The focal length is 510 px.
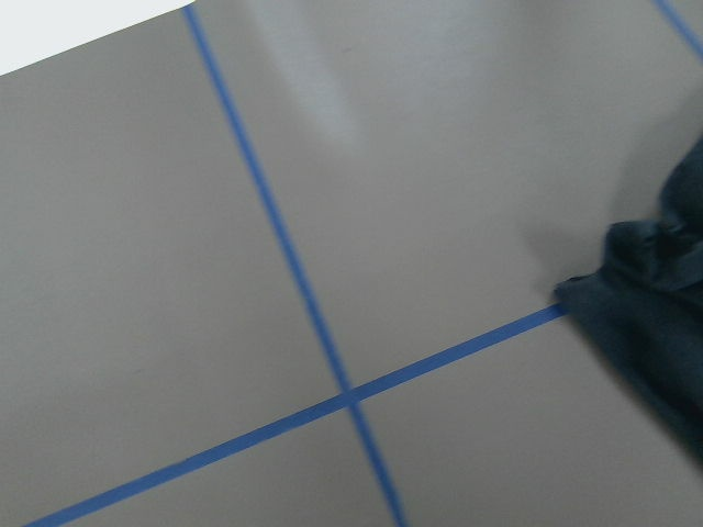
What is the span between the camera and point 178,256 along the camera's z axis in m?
0.419

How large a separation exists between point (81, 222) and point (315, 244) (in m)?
0.203

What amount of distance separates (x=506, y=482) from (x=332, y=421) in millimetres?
128

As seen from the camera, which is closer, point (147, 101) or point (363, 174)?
point (363, 174)

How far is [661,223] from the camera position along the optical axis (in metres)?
0.386

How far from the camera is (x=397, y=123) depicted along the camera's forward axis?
17.30 inches

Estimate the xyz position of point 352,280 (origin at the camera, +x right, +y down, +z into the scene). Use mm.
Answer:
(0, 11, 402)

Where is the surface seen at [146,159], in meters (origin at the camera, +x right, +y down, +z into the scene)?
(-0.180, -0.094, 0.448)

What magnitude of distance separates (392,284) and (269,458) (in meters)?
0.157

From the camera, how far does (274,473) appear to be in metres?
0.366

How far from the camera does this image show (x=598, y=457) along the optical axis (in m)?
0.353

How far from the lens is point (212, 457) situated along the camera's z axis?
372 mm

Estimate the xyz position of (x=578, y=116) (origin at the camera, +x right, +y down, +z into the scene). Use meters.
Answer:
(0.190, -0.126, 0.428)

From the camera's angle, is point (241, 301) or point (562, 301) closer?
point (562, 301)

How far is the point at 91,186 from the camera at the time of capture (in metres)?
0.444

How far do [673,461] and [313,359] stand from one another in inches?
10.27

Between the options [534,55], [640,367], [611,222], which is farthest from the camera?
[534,55]

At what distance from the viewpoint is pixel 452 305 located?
1.280 ft

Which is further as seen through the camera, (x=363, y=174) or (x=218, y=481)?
(x=363, y=174)

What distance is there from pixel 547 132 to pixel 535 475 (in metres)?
0.270

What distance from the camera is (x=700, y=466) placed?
1.137 ft

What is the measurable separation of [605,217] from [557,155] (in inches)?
2.52

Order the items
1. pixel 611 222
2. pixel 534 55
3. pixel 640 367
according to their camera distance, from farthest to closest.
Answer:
pixel 534 55, pixel 611 222, pixel 640 367
